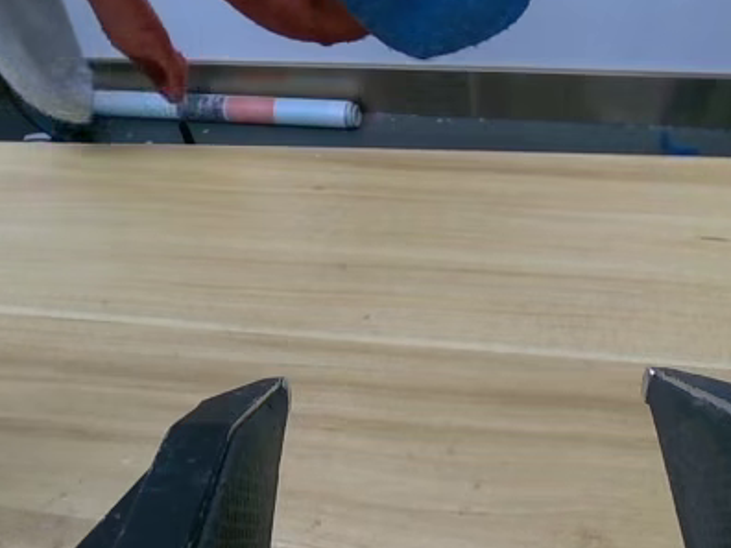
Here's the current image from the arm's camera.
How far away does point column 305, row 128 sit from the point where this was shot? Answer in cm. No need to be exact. About 135 centimetres from the camera.
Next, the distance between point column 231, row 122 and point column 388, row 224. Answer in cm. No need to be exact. Best guess: 110 centimetres.
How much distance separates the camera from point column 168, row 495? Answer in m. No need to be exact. That's 0.07 metres.
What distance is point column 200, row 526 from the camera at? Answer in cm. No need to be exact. 6 centimetres from the camera.
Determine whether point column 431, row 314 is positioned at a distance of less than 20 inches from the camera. Yes.
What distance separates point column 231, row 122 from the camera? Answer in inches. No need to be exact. Maybe 54 inches.
